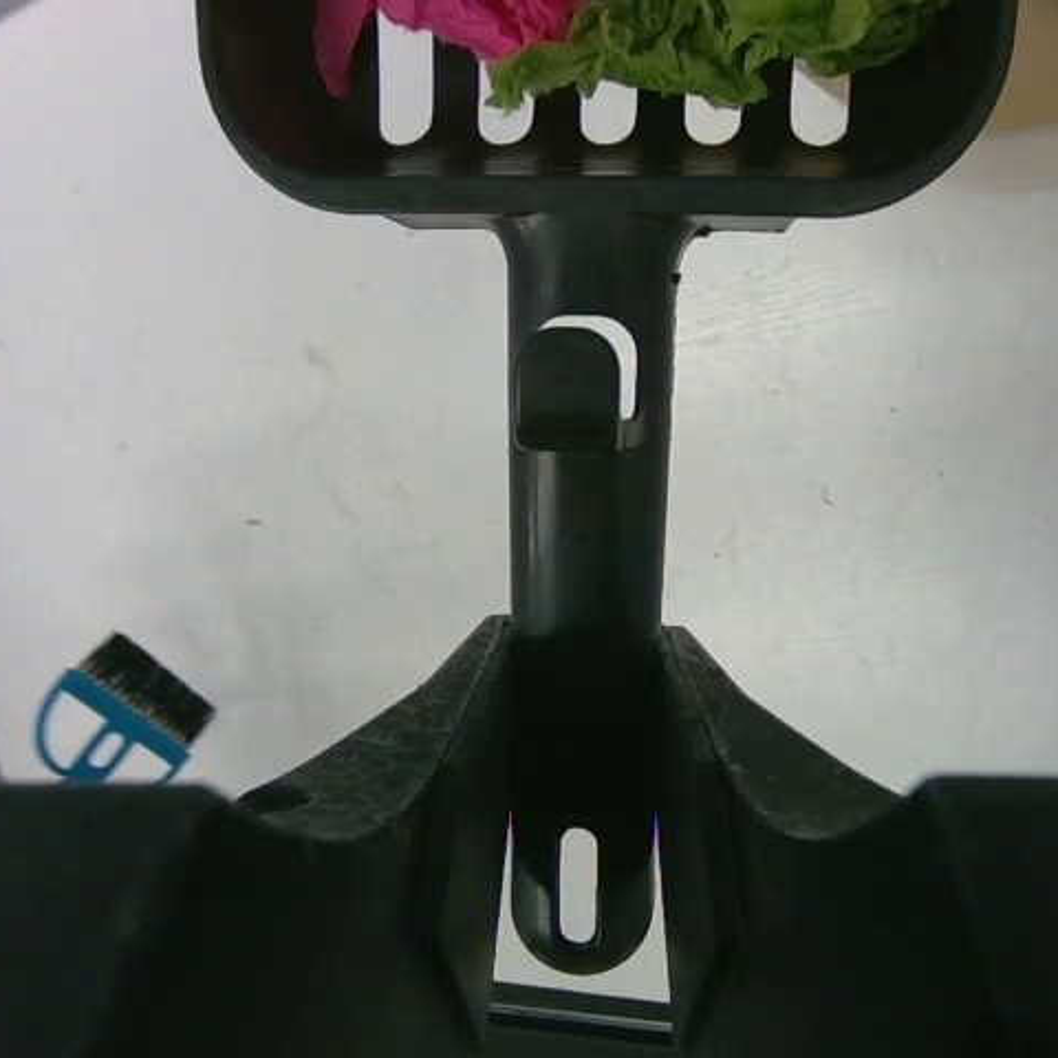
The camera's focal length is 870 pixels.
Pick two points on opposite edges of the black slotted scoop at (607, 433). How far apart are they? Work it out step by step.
True size ≈ 12.0 cm
Opposite edges: (607, 146), (607, 968)
Size in pixels = 968 - 146 = 822 px
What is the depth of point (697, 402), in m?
0.444
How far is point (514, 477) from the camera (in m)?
0.122
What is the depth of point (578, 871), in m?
0.130
